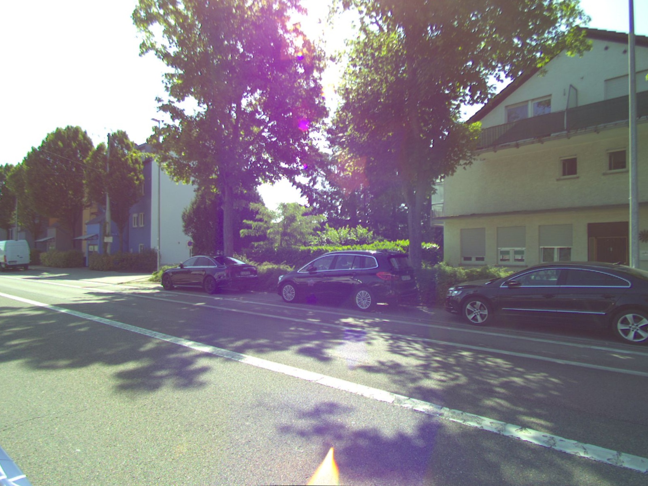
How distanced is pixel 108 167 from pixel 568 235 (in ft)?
99.8

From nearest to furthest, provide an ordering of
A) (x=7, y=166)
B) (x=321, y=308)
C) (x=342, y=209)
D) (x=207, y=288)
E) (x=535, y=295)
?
(x=535, y=295)
(x=321, y=308)
(x=207, y=288)
(x=342, y=209)
(x=7, y=166)

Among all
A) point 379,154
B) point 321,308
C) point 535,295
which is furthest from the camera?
point 379,154

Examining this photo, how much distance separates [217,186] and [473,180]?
40.5 ft

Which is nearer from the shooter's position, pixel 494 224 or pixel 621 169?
pixel 621 169

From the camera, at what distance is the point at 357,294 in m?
11.0

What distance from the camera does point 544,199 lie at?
57.9 feet

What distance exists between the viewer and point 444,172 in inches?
506

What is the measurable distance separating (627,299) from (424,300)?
17.5 feet

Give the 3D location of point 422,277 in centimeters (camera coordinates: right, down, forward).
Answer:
(308, 104, 1282)

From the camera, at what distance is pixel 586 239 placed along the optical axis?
54.3ft

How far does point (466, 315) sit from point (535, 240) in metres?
10.7

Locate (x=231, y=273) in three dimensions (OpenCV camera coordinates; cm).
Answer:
(-340, 109, 1471)

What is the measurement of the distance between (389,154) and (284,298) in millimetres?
5324

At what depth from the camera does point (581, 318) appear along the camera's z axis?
7882 mm

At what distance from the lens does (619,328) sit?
7495mm

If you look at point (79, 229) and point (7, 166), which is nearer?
point (79, 229)

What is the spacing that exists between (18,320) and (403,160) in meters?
11.0

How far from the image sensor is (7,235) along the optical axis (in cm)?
5190

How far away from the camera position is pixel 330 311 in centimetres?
1122

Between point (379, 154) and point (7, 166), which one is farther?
point (7, 166)

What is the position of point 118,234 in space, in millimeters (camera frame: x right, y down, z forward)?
(-18692, -763, 35852)

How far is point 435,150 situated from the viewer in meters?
12.7
